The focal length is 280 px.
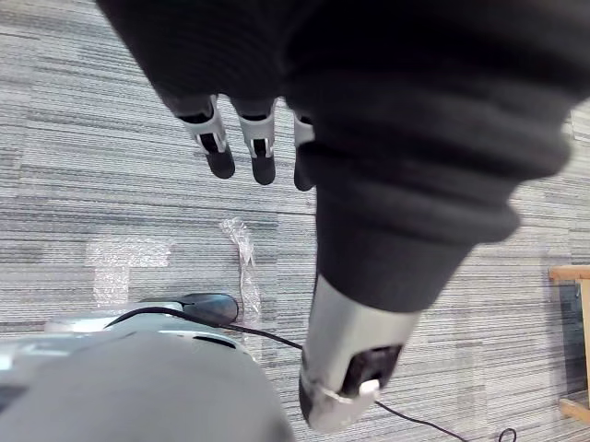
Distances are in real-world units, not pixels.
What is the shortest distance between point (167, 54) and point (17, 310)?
0.64m

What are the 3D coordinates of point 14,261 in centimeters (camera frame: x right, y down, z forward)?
(-50.3, 5.3, 48.5)

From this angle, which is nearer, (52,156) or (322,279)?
(322,279)

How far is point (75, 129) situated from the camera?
0.52 m

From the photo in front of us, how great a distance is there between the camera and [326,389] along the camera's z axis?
7.2 cm

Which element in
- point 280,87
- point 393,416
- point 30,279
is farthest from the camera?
point 393,416

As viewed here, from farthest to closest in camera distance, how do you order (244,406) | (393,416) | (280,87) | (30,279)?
(393,416) → (30,279) → (244,406) → (280,87)

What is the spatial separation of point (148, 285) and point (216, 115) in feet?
1.67

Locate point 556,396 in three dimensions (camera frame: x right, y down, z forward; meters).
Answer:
(0.732, 0.473, 0.781)

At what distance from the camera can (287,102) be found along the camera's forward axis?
0.202 feet

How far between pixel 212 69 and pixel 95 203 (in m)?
0.58

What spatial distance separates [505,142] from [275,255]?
0.56m

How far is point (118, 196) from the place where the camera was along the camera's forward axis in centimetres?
53.3

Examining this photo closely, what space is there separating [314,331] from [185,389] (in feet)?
0.34

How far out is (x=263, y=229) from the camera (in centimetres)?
59.0

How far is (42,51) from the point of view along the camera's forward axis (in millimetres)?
522

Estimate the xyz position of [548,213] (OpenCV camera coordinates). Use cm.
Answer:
(73.3, -5.3, 81.7)

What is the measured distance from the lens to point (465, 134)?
0.147ft

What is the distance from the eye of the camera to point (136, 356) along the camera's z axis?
0.494 feet

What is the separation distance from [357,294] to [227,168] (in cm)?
13.0

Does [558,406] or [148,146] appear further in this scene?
[558,406]

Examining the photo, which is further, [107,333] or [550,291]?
[550,291]

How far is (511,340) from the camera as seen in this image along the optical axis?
749 mm
